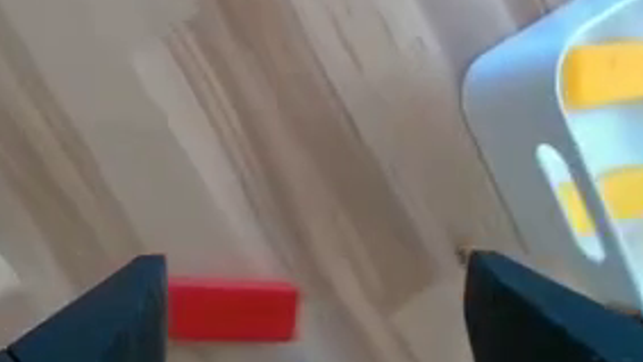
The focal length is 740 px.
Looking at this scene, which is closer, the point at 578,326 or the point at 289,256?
the point at 578,326

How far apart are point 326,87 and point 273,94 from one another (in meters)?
0.027

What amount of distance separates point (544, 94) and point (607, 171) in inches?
4.45

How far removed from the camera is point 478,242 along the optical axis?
0.390m

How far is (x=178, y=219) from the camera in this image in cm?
32.7

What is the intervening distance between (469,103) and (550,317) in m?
0.299

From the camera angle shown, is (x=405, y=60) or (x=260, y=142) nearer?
(x=260, y=142)

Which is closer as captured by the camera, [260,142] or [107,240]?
[107,240]

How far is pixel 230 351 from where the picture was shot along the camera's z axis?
0.339m

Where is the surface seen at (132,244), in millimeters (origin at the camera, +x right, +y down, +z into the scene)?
(-83, 28, 319)

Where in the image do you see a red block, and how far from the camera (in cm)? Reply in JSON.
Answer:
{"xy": [230, 310], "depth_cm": 32.2}

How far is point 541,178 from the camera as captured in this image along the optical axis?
1.186ft

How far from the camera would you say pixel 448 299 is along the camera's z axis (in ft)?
1.262

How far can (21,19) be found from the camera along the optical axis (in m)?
0.295

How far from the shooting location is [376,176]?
1.196 ft

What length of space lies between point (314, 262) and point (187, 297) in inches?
2.68

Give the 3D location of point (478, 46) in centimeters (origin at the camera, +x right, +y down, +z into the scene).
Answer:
(7.9, -6.9, 38.3)

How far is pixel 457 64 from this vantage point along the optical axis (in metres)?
0.379
